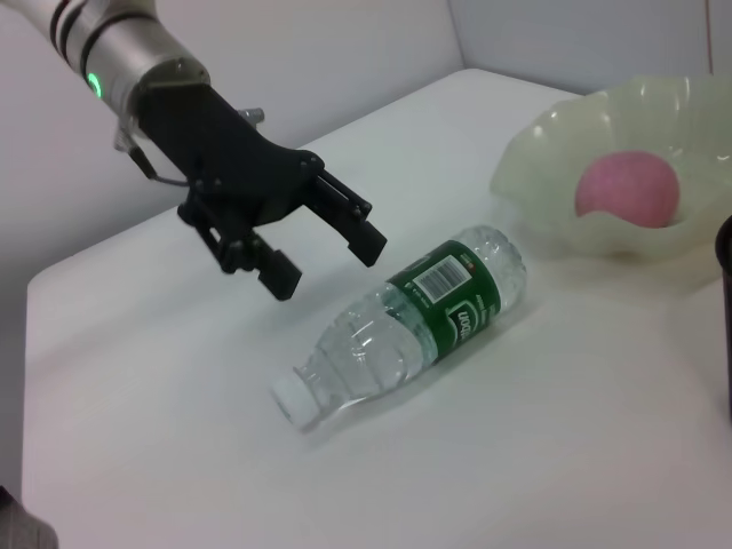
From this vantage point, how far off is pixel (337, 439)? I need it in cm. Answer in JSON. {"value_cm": 42.5}
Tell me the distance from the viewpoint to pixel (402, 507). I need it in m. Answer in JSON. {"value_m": 0.369}
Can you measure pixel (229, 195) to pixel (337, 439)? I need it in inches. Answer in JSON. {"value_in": 6.3}
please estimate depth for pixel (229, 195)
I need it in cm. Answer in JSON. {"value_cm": 39.8}
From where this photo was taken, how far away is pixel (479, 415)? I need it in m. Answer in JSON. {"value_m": 0.404}
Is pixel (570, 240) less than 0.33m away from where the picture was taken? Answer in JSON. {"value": false}
